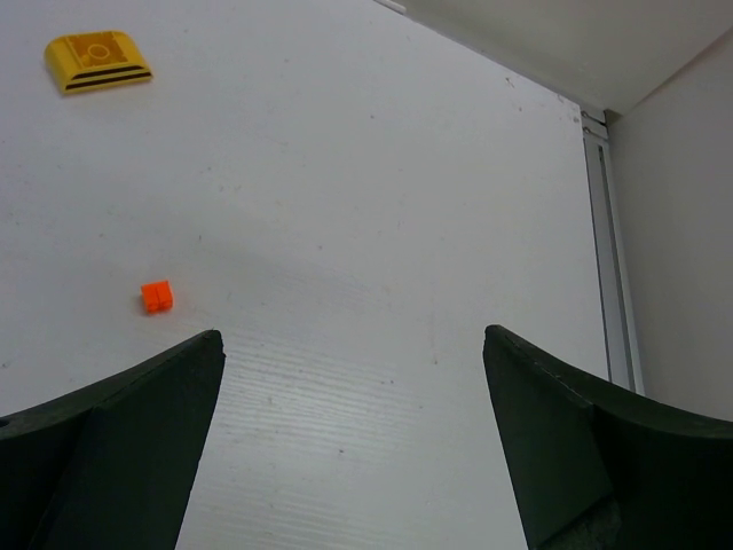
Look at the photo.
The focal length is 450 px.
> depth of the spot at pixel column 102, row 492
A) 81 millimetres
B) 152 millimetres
A
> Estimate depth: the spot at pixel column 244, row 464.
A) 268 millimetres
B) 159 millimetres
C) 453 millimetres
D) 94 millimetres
A
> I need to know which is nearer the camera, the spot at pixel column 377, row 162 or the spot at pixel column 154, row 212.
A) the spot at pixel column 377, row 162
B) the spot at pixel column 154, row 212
B
